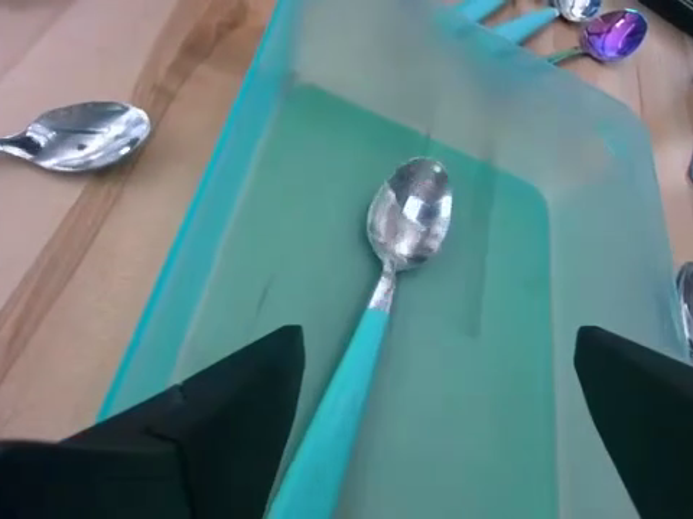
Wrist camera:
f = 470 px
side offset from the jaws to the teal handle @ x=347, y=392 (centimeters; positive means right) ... -3.0
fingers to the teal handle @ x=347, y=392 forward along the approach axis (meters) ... 0.050
